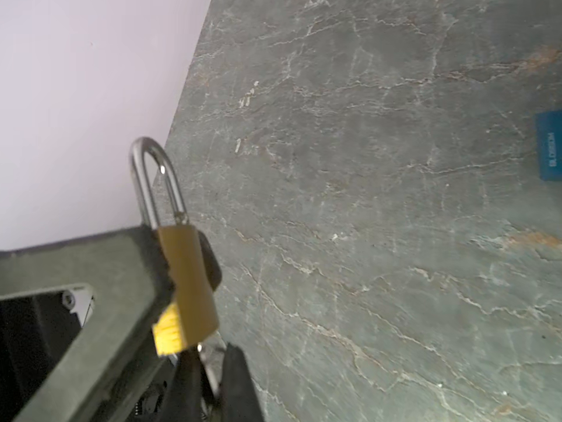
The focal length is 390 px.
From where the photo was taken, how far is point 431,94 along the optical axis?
0.989 feet

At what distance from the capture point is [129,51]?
515 millimetres

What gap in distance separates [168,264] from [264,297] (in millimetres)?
305

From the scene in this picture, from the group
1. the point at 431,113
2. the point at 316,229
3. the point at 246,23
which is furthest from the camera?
the point at 246,23

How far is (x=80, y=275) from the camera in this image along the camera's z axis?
0.263 ft

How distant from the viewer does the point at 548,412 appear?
0.808 ft

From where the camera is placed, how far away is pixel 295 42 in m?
0.400

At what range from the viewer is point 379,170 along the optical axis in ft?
1.056

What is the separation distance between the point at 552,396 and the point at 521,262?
2.43 inches

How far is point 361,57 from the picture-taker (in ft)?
1.130

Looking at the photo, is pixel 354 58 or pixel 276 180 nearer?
pixel 354 58

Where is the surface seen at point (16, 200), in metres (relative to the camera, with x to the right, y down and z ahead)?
(-0.365, -0.011, 0.488)

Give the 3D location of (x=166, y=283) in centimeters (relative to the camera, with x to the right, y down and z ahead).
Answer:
(-2.4, 1.4, 8.0)

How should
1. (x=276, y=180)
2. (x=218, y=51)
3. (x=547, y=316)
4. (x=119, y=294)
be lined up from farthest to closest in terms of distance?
(x=218, y=51)
(x=276, y=180)
(x=547, y=316)
(x=119, y=294)

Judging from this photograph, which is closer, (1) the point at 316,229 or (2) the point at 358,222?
(2) the point at 358,222

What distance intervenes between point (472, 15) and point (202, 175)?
1.032 feet

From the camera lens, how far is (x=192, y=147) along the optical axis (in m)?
0.508

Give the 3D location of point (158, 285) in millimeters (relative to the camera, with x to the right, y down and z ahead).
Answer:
(-25, 14, 79)

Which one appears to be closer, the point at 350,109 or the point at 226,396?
the point at 226,396

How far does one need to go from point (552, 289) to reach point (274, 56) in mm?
299

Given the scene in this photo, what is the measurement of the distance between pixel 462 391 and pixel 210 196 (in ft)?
0.952

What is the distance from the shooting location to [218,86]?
0.485m
